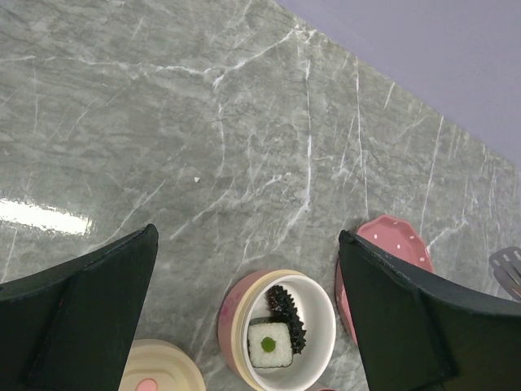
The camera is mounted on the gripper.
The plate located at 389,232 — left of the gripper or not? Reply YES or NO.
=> NO
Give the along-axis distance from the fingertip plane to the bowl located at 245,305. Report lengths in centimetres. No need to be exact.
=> 3 centimetres
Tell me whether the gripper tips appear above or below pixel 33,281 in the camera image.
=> above
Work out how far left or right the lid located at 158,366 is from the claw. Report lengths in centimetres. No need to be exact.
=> 8 centimetres to the left
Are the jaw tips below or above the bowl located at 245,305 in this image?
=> above
